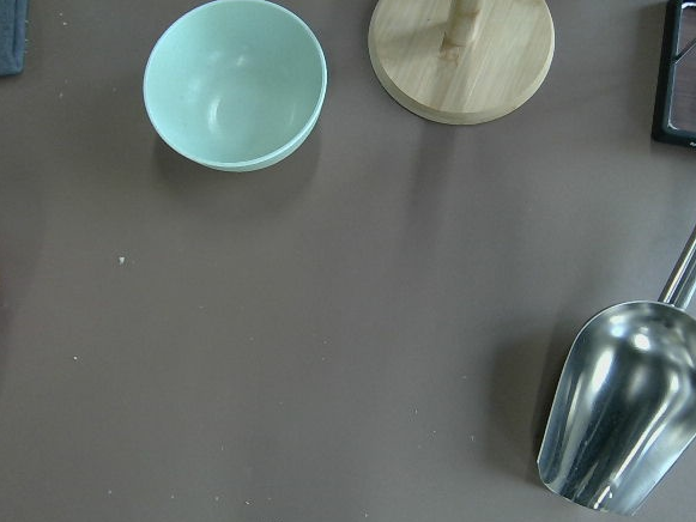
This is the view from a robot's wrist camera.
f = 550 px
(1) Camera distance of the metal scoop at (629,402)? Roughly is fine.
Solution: 15 inches
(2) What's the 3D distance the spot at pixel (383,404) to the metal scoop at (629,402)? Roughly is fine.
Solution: 7 inches
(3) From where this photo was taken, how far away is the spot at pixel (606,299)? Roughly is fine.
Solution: 16 inches
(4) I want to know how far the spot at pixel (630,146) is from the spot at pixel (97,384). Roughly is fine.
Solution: 18 inches
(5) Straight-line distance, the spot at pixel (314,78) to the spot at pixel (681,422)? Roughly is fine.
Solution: 14 inches
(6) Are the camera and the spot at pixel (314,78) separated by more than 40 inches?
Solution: No
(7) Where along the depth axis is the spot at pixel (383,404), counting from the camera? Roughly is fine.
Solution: 16 inches
